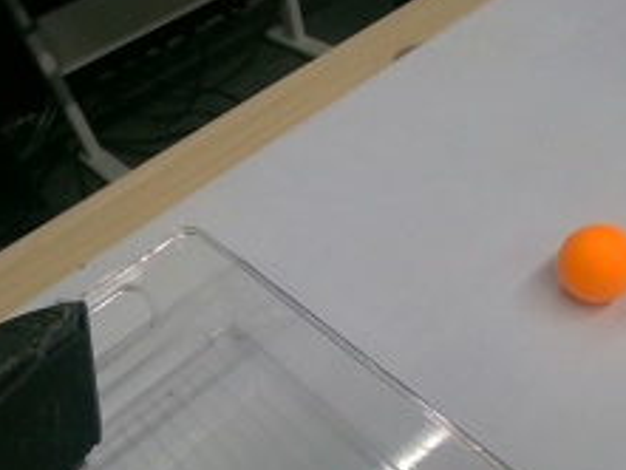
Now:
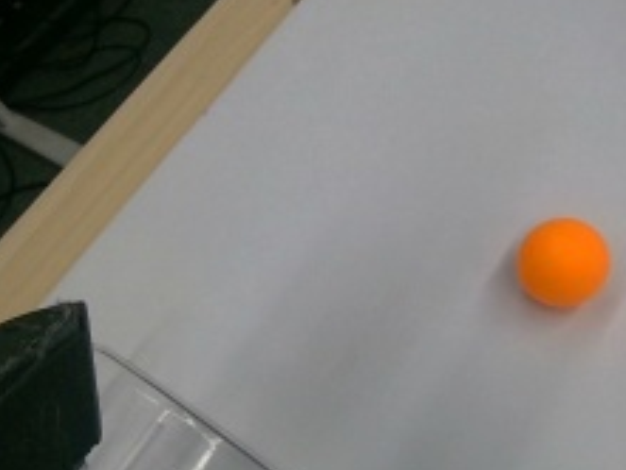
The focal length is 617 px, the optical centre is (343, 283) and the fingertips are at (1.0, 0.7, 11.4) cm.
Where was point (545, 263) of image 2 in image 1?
[584, 256]
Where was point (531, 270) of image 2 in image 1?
[568, 268]
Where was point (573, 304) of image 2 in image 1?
[605, 300]
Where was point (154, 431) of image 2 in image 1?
[205, 344]
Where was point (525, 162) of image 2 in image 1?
[573, 199]
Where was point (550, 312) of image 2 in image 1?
[584, 307]
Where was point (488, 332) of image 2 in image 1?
[523, 318]
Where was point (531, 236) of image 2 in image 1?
[571, 238]
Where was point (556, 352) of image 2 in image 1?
[582, 343]
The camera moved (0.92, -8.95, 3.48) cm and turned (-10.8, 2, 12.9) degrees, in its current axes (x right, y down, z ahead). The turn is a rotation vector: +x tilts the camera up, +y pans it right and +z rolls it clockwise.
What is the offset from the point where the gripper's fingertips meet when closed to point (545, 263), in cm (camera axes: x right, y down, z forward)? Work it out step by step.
In image 1: (584, 256)
Lens distortion: small
Without the rotation = (584, 256) rotated by (10.8, -2, -12.9) degrees = (542, 86)
Parallax in y = 86 - 263 = -177 px
Pixels from centre = 86 - 283 = -197 px
Depth = (focal length * move down - pixels from centre * move ahead) / parallax = (617 * (-8.95) - (-197) * 3.48) / (-177) = (-5522.15 - (-685.56)) / (-177) = -4836.59 / (-177) = 27.3 cm
Right of the camera = (x - centre x) * depth / focal length = (545 - 343) * 27.3 / 617 = 8.9 cm
Down from the camera = (y - centre y) * depth / focal length = (263 - 283) * 27.3 / 617 = -0.9 cm
Offset = (right, down, depth) - fingertips = (8.9, -0.9, 27.3) - (1.0, 0.7, 11.4) = (7.9, -1.6, 15.9) cm
Between the fingers? no
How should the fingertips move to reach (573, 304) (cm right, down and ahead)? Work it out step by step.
In image 1: (605, 300)
Lens distortion: small
Without the rotation = (605, 300) rotated by (10.8, -2, -12.9) degrees = (569, 127)
Parallax in y = 127 - 304 = -177 px
Pixels from centre = 127 - 283 = -156 px
Depth = (focal length * move down - pixels from centre * move ahead) / parallax = (617 * (-8.95) - (-156) * 3.48) / (-177) = (-5522.15 - (-542.88)) / (-177) = -4979.27 / (-177) = 28.1 cm
Right of the camera = (x - centre x) * depth / focal length = (573 - 343) * 28.1 / 617 = 10.5 cm
Down from the camera = (y - centre y) * depth / focal length = (304 - 283) * 28.1 / 617 = 1.0 cm
Offset = (right, down, depth) - fingertips = (10.5, 1.0, 28.1) - (1.0, 0.7, 11.4) = (9.5, 0.3, 16.7) cm
Between the fingers? no
